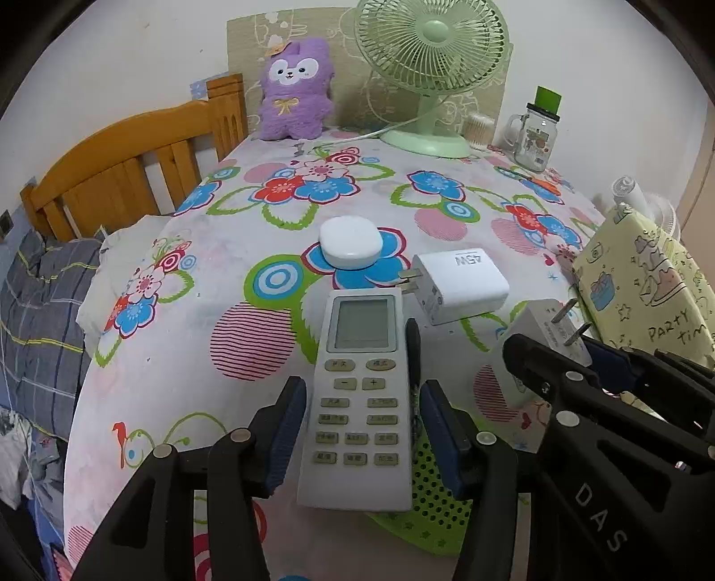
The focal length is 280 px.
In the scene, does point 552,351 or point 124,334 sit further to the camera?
point 124,334

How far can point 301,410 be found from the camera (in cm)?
9.9

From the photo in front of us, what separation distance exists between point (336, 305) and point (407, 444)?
7.8 centimetres

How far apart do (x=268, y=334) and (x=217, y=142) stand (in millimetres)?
519

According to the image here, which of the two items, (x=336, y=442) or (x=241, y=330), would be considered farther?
(x=241, y=330)

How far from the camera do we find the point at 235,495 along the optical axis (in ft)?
0.162

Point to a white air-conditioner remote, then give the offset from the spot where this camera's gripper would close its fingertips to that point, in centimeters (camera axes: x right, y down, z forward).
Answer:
(363, 393), offset (0.1, -0.3, -2.5)

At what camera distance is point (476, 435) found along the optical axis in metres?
0.073

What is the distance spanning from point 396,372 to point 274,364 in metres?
0.076

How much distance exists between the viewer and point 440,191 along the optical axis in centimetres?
29.5

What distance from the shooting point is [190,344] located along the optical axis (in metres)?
0.153

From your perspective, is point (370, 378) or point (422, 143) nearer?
point (370, 378)

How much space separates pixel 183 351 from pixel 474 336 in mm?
189

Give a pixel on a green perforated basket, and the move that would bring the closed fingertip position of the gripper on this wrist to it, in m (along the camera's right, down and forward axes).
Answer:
(429, 506), offset (0.032, 0.055, -0.029)

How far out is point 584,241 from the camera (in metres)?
0.270

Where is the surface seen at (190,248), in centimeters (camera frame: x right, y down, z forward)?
(-15.5, -5.8, 21.1)

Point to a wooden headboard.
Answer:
[133,166]

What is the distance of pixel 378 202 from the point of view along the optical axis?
0.266 metres

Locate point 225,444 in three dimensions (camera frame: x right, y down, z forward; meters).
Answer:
(-0.040, 0.038, 0.067)

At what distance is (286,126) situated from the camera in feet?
1.268
